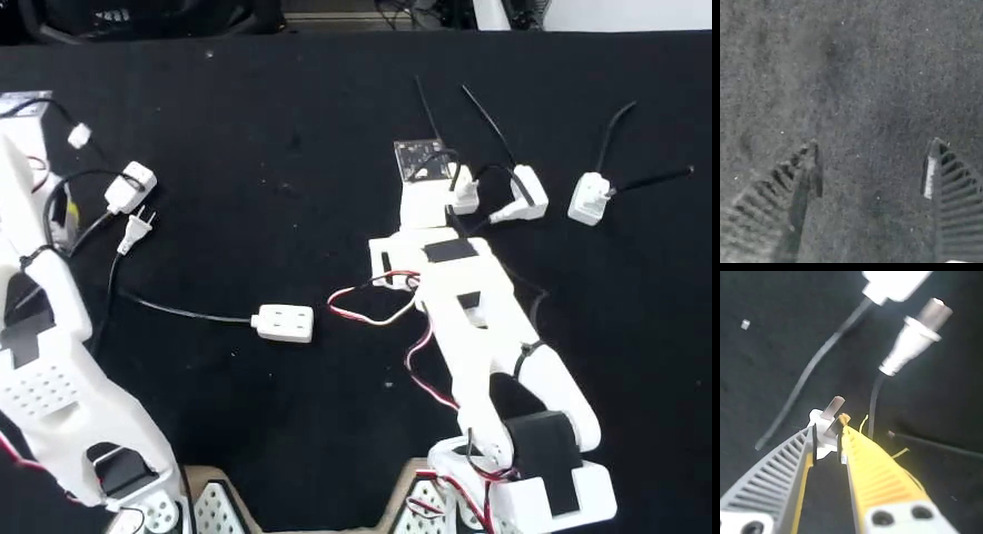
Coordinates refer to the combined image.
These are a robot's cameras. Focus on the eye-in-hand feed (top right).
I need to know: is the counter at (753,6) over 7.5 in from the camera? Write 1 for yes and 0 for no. 0
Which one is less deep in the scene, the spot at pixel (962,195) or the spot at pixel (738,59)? Of the spot at pixel (738,59) and the spot at pixel (962,195), the one nearer the lens is the spot at pixel (962,195).
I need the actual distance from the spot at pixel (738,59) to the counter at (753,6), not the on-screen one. From the spot at pixel (738,59) to the counter at (753,6) it is 0.8 in.
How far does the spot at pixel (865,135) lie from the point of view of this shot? The estimated depth of the spot at pixel (865,135) from the camera is 5.9 in.
